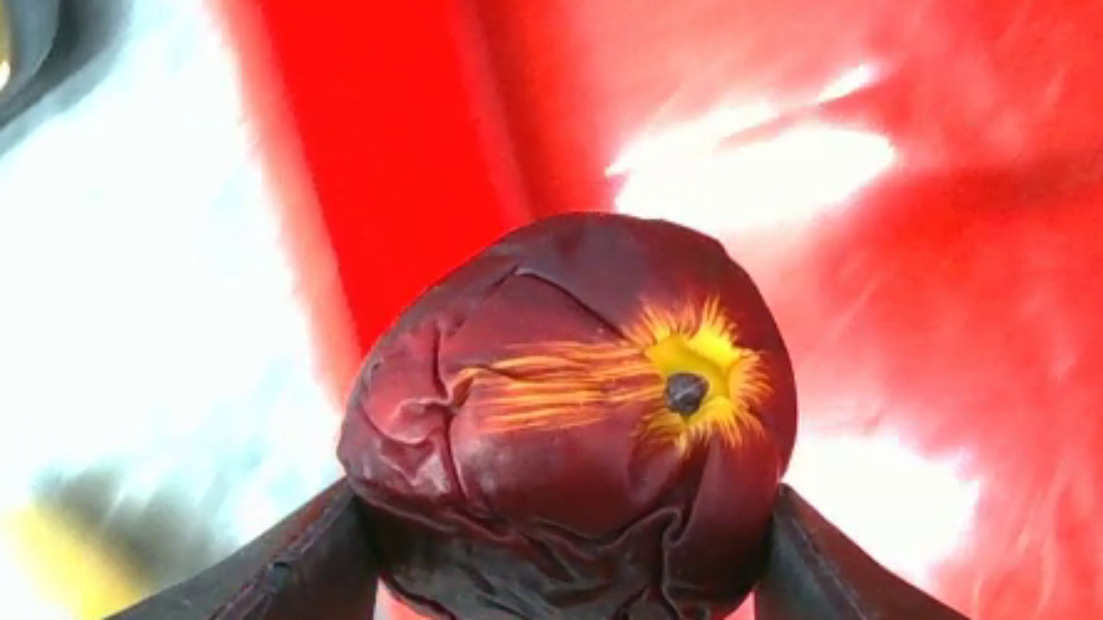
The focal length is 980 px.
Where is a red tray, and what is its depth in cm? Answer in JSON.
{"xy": [1014, 100], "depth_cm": 21.6}
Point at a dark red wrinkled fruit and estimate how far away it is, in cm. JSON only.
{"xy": [571, 422], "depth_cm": 11.7}
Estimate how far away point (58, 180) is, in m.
0.387
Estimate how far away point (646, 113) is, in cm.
25.8
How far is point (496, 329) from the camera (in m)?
0.122
